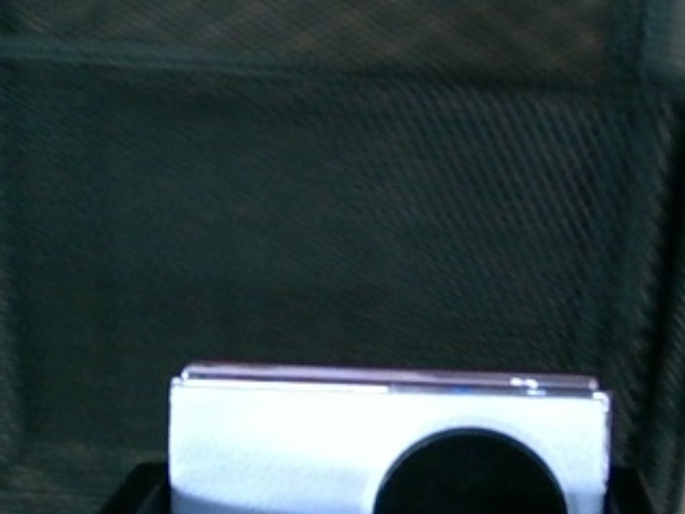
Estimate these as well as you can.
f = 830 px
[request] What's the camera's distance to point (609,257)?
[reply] 32.3 cm
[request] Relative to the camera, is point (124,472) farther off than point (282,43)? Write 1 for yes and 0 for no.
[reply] 1
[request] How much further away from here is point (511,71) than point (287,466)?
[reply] 16.9 cm
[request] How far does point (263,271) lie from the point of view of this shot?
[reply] 34.6 cm
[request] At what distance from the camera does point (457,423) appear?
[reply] 13.7 cm
